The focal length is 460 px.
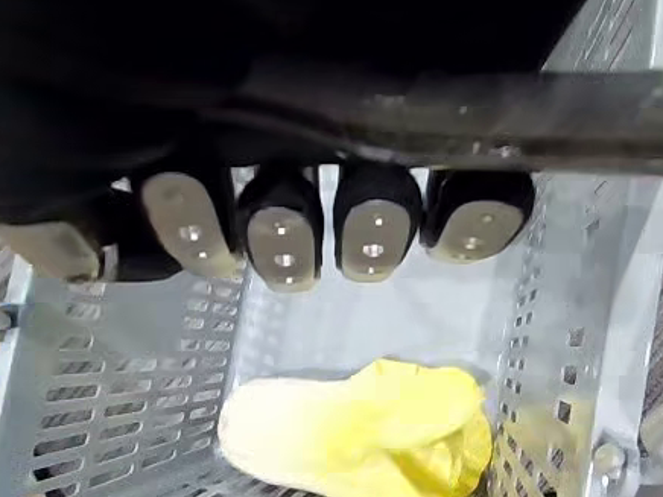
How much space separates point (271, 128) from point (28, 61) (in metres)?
0.030

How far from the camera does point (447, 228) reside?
88 millimetres

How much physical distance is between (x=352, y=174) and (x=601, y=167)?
35mm

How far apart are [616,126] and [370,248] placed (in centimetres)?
4.4

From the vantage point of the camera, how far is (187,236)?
3.34 inches

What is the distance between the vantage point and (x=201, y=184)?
73mm

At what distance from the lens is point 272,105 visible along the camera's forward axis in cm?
6.3

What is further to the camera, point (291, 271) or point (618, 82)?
point (291, 271)

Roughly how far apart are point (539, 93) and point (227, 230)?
0.053 m

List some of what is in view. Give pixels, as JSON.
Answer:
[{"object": "grey plastic basket", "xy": [91, 417]}]

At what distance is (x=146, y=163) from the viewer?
6.8 centimetres

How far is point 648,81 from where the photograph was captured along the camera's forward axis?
0.186ft

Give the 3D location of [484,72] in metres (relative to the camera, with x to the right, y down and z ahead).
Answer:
(0.019, -0.022, 0.062)

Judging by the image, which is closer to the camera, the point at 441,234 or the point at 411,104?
the point at 411,104

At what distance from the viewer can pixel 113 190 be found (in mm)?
81

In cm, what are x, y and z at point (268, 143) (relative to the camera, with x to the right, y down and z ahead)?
(-1.0, -1.6, 7.2)

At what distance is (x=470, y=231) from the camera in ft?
0.286
